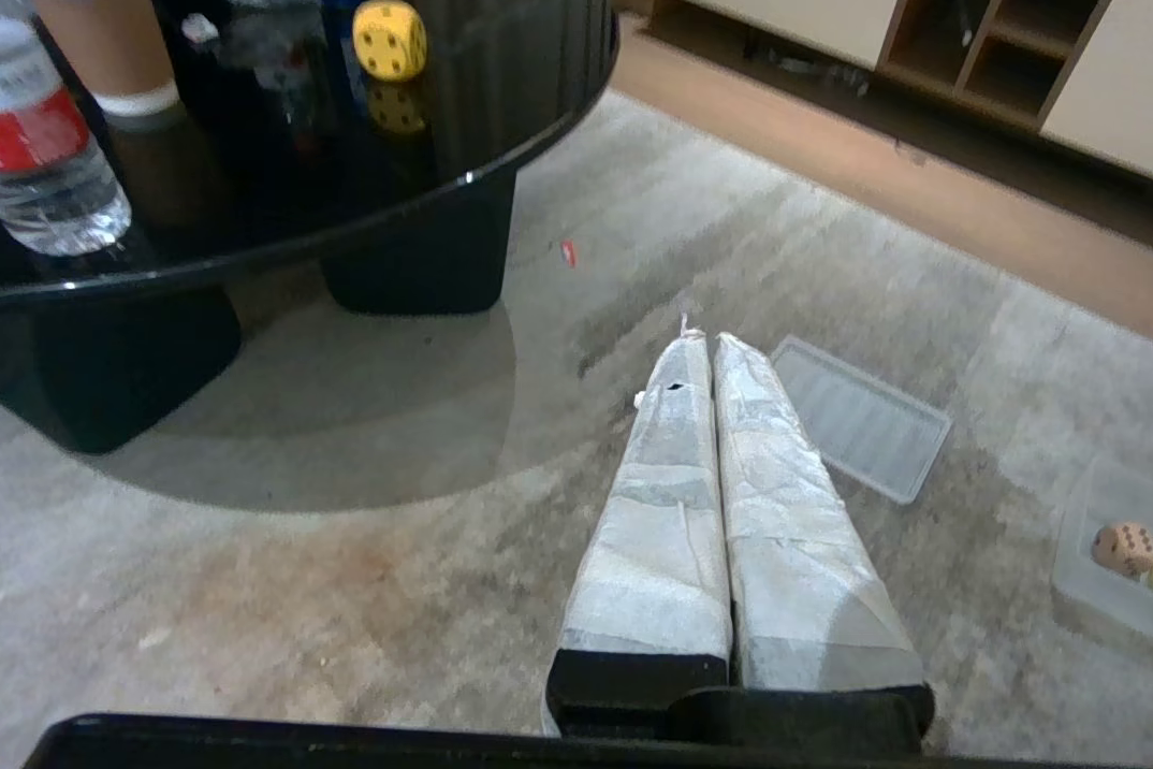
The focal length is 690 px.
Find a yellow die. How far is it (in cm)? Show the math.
Pixel: (387, 26)
Edge pixels: (353, 39), (425, 39)
Size in the image = 425 - 353 = 72 px
True size ≈ 6.0 cm
Distance from the camera = focal length * true size / size in the image = 690 * 6.0 / 72 = 57.5 cm
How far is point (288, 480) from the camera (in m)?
0.828
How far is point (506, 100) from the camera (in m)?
0.612
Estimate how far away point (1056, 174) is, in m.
1.502
